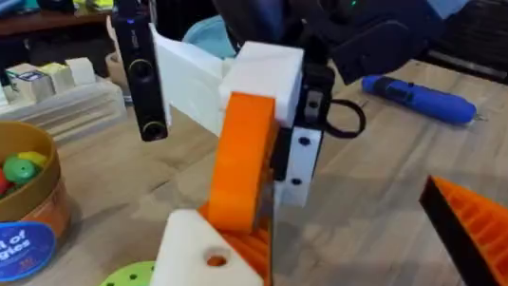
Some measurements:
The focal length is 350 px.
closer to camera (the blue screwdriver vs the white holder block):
white holder block
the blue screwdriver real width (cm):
4.6
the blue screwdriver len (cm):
20.5
